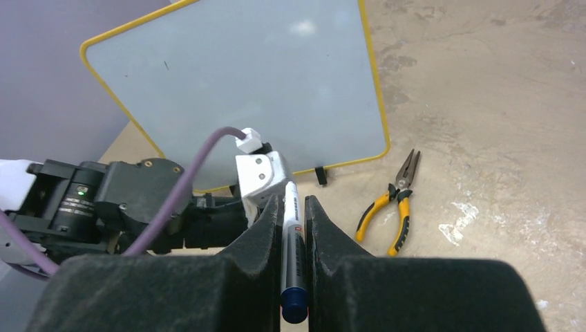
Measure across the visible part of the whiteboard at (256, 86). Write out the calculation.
True span ≈ 36.0 cm
Opposite edges: (104, 86), (378, 86)
Span in pixels = 378 − 104 = 274 px
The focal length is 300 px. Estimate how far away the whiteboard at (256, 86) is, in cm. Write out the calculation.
Depth = focal length × true span / span in pixels = 300 × 36.0 / 274 = 39.4 cm
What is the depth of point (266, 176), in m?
0.263
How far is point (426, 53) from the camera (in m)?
0.530
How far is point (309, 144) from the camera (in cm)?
43.8
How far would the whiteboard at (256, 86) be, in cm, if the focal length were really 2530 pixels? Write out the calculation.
Depth = focal length × true span / span in pixels = 2530 × 36.0 / 274 = 332.4 cm
